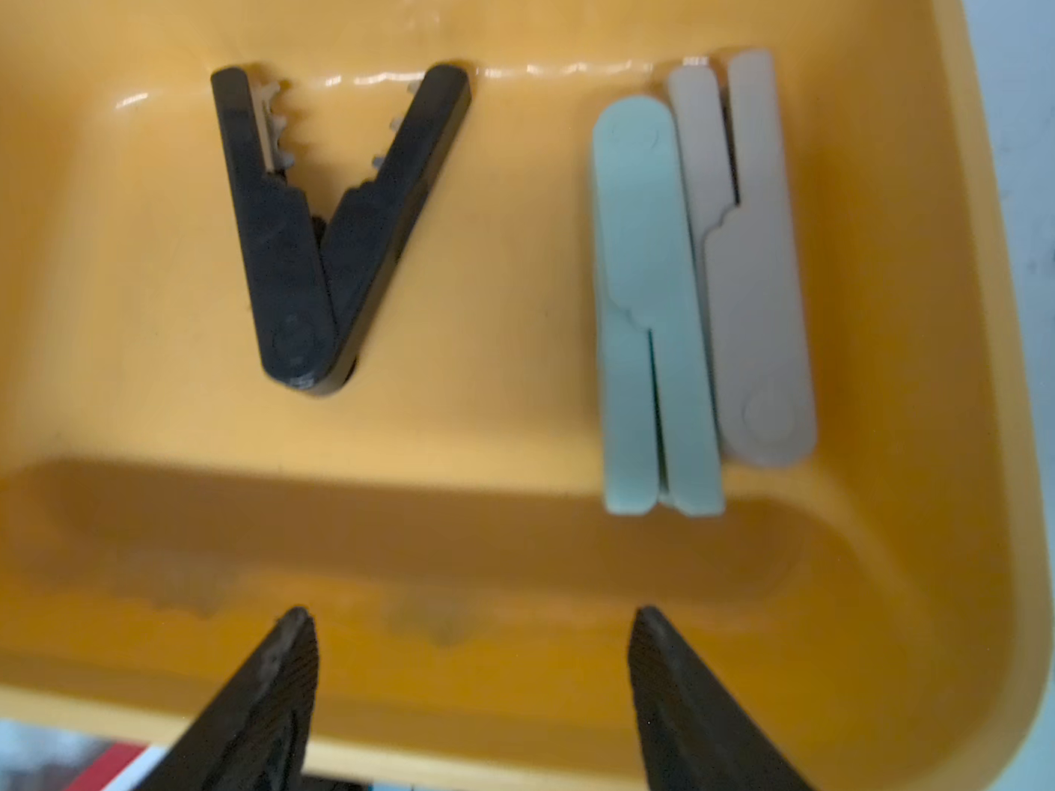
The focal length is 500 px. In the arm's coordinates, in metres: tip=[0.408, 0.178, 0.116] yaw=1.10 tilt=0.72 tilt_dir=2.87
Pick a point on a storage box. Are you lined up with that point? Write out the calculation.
Storage box: pixel (31, 135)
Spot straight below the gripper: (520, 557)
Offset right in the picture: about -0.211 m
Offset up in the picture: about 0.162 m
Picture right, in the arm's axes = (cos(yaw), sin(yaw)) = (cos(1.10), sin(1.10)) = (0.454, 0.891)
Picture up, in the arm's axes = (-sin(yaw), cos(yaw)) = (-0.891, 0.454)
Move = offset right * picture right + offset up * picture up = -0.211 * (0.454, 0.891) + 0.162 * (-0.891, 0.454) = (-0.240, -0.114) m
New position = tip + move = (0.408, 0.178) + (-0.240, -0.114) = (0.168, 0.064) m
Length of the move = sqrt((-0.240)^2 + (-0.114)^2) = 0.266 m
Lined up (within 0.02 m)? 0.266 >= 0.02, so no
